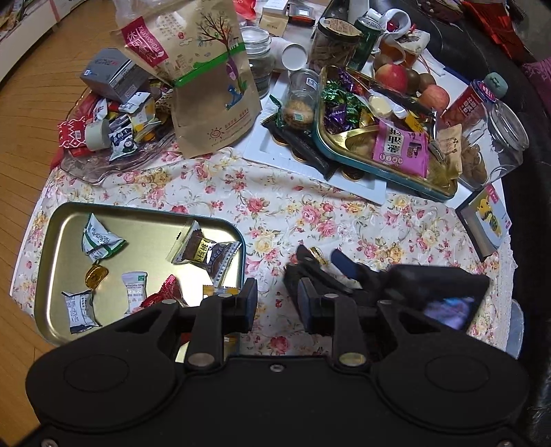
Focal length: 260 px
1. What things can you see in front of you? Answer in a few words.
Trays, packets, jars, fruit, pouch, floral cloth
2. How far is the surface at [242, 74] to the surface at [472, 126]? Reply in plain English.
Somewhere around 17.7 inches.
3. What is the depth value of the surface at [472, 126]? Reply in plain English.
The depth is 15.0 inches.
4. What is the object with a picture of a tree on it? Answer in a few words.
A brown stand-up pouch
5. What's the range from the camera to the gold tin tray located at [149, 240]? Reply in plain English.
Close to 12.7 inches.
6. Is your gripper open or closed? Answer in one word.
Open
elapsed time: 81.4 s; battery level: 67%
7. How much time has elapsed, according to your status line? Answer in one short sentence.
The elapsed time is 81.4 s.
